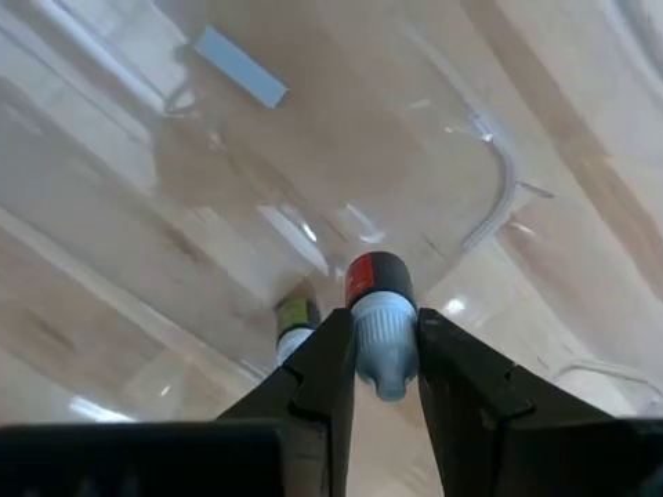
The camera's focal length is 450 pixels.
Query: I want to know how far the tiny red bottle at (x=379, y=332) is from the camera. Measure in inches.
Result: 3.9 inches
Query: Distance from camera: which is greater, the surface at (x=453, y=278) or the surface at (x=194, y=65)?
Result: the surface at (x=453, y=278)
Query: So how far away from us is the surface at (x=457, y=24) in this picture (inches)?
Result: 6.2 inches
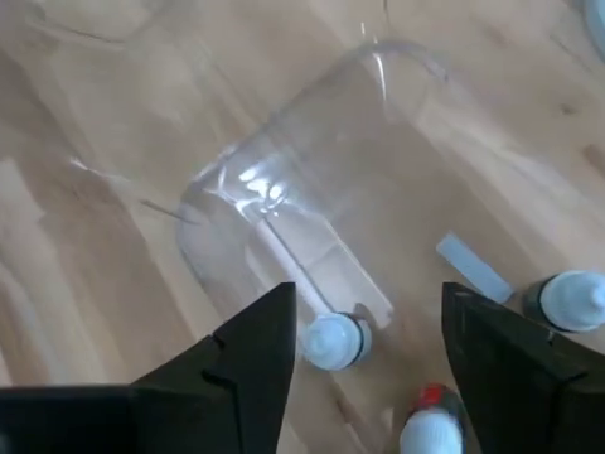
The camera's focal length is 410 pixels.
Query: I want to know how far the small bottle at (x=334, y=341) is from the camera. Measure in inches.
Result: 4.8 inches
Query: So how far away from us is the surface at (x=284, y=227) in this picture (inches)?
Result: 7.3 inches
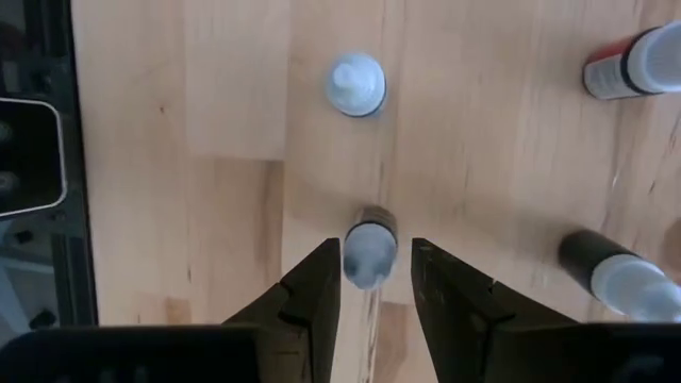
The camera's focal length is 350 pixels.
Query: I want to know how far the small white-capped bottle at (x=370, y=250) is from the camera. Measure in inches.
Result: 4.3 inches
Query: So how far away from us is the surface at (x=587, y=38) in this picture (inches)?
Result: 4.6 inches
